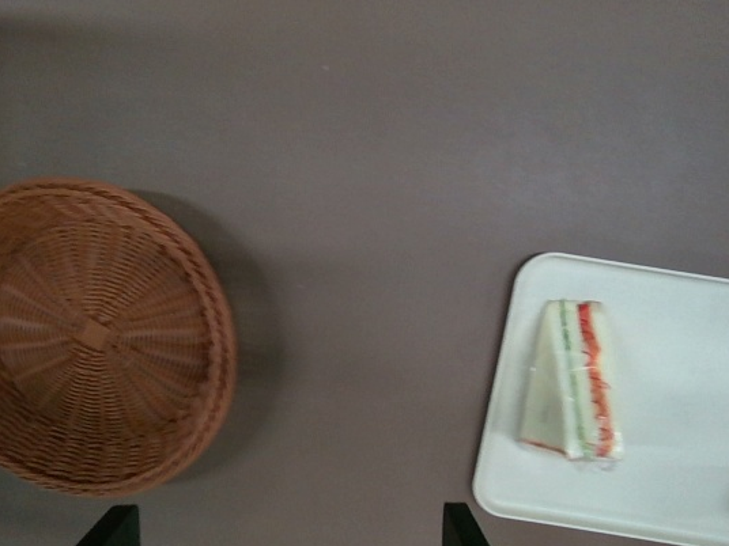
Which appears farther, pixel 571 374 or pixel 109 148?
pixel 109 148

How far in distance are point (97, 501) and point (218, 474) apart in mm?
134

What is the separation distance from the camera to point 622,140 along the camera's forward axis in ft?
1.549

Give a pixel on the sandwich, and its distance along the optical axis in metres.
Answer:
(571, 399), 0.444 metres

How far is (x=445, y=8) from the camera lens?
471 mm

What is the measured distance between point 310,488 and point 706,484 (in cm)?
38.6

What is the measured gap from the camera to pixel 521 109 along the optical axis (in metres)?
0.475

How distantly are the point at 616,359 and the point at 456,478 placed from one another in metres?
0.192

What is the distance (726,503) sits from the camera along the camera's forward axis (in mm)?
496

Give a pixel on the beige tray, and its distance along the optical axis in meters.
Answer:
(690, 489), 0.497 meters

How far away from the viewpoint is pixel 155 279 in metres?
0.494

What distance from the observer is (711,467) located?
0.494 meters

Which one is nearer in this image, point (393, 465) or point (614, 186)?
point (614, 186)

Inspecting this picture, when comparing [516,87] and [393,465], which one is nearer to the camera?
[516,87]

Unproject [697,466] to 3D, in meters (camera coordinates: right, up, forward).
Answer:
(0.320, -0.187, 0.494)

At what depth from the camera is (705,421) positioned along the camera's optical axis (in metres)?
0.490

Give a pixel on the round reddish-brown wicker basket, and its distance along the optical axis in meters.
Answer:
(75, 333), 0.506 meters

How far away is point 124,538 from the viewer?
0.127 m

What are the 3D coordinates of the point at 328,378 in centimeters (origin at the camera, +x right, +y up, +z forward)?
(-3.5, -10.3, 50.8)

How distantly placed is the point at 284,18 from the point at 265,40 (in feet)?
0.083
